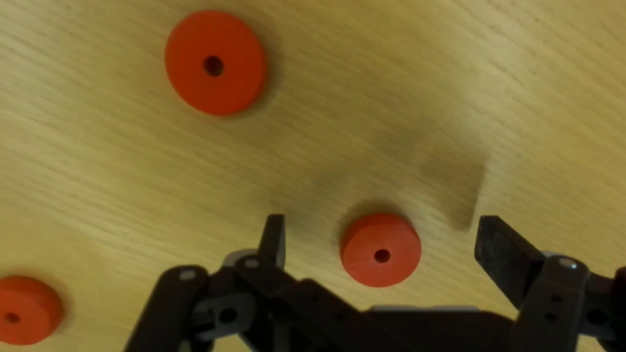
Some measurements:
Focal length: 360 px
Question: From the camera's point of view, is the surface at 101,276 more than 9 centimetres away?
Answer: Yes.

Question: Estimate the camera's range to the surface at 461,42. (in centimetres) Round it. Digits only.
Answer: 14

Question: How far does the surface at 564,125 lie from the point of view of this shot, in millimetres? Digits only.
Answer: 152

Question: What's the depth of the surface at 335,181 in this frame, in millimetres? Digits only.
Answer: 161

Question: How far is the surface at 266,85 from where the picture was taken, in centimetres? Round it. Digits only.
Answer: 14

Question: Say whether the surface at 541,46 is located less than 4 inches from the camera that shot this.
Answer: No.

